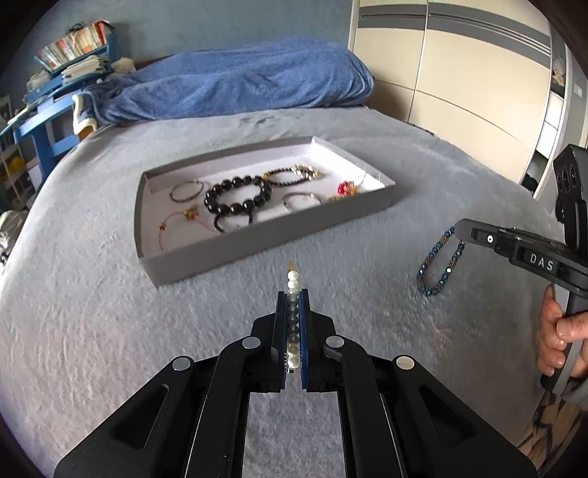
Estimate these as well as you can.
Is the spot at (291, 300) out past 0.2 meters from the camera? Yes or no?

no

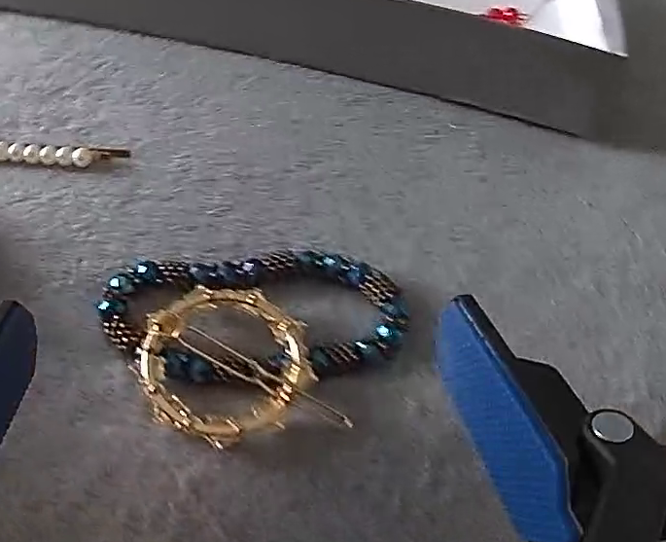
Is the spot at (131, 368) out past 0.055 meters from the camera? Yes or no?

yes

